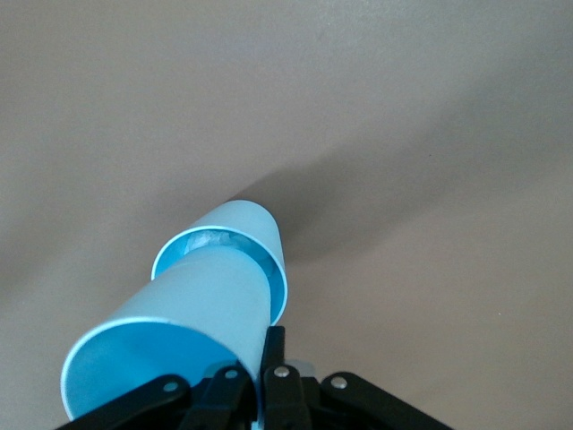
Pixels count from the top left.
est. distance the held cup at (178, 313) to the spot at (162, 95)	17 cm.
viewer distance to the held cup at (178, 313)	12 cm.
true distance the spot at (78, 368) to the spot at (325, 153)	19 cm.
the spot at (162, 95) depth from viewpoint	23 cm.
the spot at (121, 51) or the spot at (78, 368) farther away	The spot at (121, 51).
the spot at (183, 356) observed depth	18 cm.
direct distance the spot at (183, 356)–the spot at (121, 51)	19 cm.
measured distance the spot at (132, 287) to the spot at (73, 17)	20 cm.
